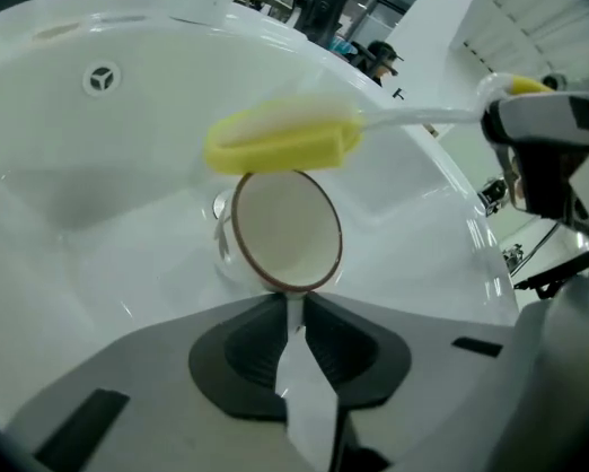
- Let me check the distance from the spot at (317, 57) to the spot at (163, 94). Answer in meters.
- They're about 0.244 m apart.
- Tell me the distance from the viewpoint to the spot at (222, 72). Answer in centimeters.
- 11.2 cm.
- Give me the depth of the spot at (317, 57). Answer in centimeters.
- Maybe 18.2 cm.
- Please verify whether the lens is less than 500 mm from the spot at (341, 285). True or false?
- True.
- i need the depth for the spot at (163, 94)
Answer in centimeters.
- Roughly 8.9 cm.
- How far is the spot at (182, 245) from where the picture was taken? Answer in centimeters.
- About 15.4 cm.
